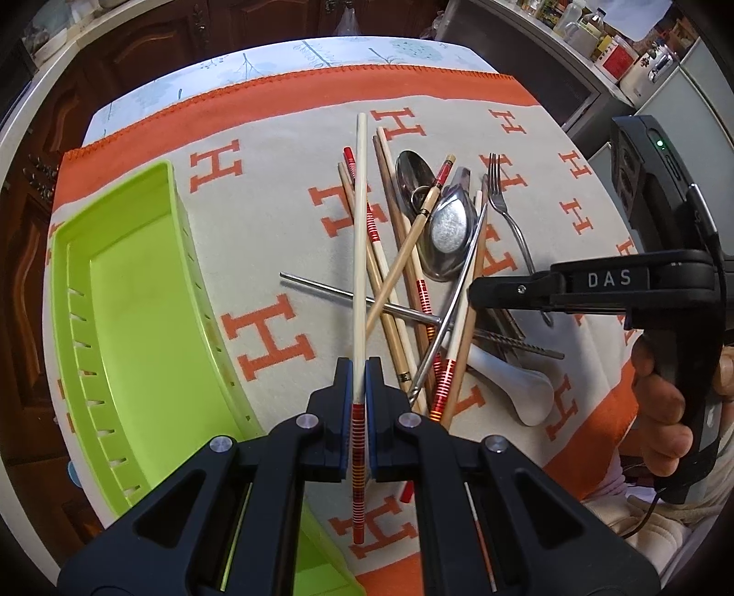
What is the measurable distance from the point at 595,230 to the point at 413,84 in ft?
0.950

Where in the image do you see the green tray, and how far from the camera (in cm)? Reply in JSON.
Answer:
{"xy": [137, 321], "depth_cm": 15.0}

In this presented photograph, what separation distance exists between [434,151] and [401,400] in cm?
22.8

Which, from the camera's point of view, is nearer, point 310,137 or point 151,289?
point 151,289

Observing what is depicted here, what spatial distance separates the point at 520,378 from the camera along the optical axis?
0.163 metres

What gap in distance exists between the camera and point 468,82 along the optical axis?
0.303 m

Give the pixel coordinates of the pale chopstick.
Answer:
[358,257]

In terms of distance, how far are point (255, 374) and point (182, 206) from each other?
0.131 metres

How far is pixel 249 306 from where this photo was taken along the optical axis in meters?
0.170

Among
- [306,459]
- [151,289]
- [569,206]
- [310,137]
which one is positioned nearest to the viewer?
[306,459]

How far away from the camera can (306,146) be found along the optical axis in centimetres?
21.5

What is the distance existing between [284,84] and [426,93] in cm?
16.3

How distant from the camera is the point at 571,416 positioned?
0.179 m

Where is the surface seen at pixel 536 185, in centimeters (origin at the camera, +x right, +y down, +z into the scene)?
(19.6, -11.3, 25.3)

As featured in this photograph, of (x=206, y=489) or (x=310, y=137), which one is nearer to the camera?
(x=206, y=489)

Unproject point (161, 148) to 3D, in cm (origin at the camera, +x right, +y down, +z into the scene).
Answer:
(-18.8, -13.3, 19.5)

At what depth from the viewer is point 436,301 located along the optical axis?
7.52 inches

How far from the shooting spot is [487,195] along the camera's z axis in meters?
0.229

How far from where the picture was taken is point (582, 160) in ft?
0.960
